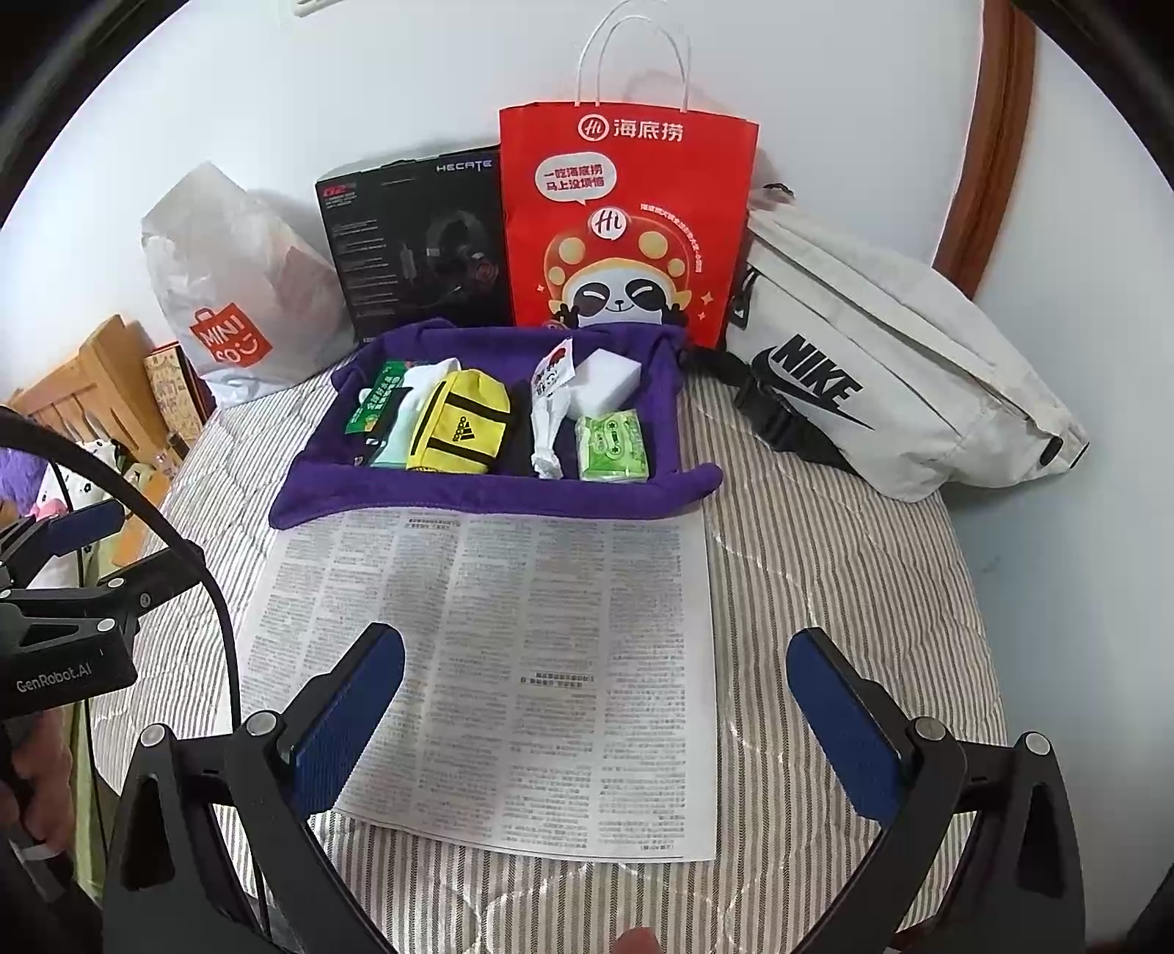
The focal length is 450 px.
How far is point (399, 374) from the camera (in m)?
0.44
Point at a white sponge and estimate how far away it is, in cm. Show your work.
Location: (605, 379)
Opposite edges: (572, 379), (627, 398)
Size in pixels = sqrt((627 - 572)^2 + (398 - 379)^2) = 58 px
Actual size ≈ 5.5 cm
Distance = focal length * actual size / size in pixels = 450 * 5.5 / 58 = 42.7 cm
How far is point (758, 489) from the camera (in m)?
0.38
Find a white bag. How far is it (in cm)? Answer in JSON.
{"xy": [254, 310], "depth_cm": 35.2}
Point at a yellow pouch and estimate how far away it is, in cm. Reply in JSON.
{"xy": [458, 432], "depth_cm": 37.5}
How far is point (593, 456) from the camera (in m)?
0.36
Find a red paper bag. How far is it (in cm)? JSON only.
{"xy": [625, 200], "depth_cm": 35.3}
